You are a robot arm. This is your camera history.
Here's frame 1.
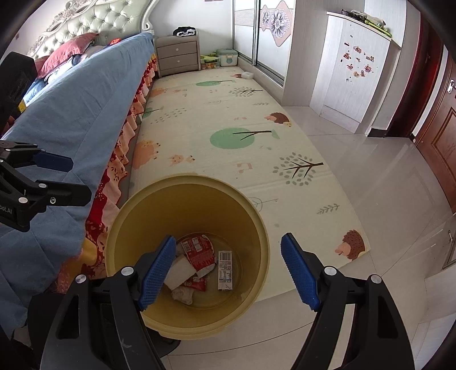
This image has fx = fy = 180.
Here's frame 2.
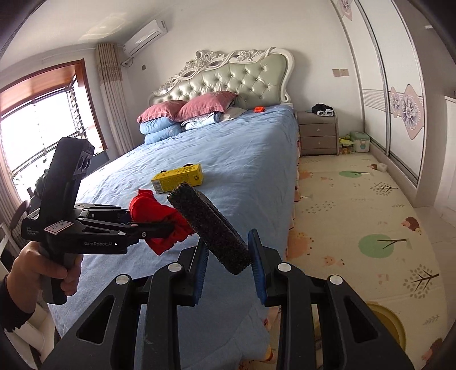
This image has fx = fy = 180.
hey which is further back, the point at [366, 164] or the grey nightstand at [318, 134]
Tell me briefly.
It's the grey nightstand at [318, 134].

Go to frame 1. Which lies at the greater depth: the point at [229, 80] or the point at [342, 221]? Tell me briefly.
The point at [229, 80], it's more distant.

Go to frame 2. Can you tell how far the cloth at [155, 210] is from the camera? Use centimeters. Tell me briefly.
Estimated at 19.9 cm.

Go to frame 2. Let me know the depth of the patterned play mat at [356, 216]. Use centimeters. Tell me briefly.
78.4 cm.

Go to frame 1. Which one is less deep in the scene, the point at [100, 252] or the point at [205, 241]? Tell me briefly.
The point at [100, 252] is the nearer one.

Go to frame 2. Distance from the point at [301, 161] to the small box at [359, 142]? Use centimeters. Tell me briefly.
My estimate is 72.3 cm.

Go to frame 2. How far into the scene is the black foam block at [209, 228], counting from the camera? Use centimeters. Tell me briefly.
I'd estimate 10.3 cm.

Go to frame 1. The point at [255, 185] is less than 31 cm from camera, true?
No.

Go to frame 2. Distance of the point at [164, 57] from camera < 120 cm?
No.

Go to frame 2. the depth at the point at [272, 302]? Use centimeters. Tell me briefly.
Roughly 6.3 cm from the viewpoint.

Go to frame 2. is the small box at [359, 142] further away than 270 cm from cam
No.

